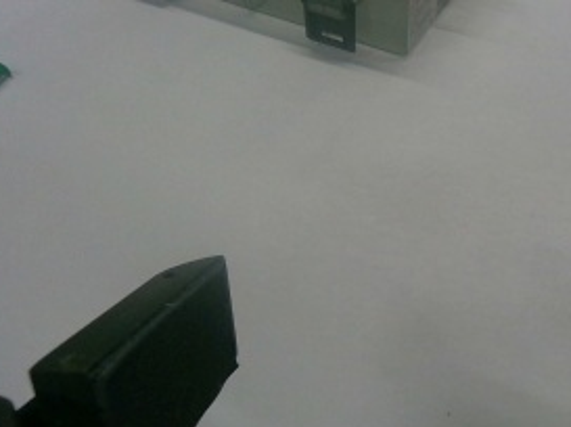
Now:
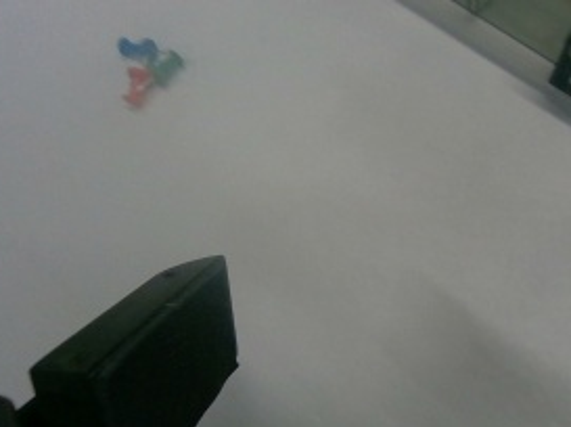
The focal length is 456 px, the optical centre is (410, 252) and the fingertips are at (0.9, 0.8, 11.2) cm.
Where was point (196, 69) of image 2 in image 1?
[24, 78]
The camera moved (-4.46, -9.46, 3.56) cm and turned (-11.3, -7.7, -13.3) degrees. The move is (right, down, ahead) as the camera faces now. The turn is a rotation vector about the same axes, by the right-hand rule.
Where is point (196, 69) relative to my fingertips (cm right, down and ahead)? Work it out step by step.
Match in image 1: (24, 78)
Lens distortion: small
Without the rotation = (24, 78) rotated by (11.3, 7.7, 13.3) degrees = (141, -94)
Parallax in y = -94 - 69 = -163 px
Pixels from centre = -94 - 252 = -346 px
Depth = (focal length × move down - pixels from centre × move ahead) / parallax = (456 × (-9.46) - (-346) × 3.56) / (-163) = (-4313.76 - (-1231.76)) / (-163) = -3082 / (-163) = 18.9 cm
Right of the camera = (x - centre x) × depth / focal length = (196 - 410) × 18.9 / 456 = -8.9 cm
Down from the camera = (y - centre y) × depth / focal length = (69 - 252) × 18.9 / 456 = -7.6 cm
From the fingertips = (right, down, depth) - fingertips = (-8.9, -7.6, 18.9) - (0.9, 0.8, 11.2) = (-9.8, -8.4, 7.7) cm
Between the fingers? no
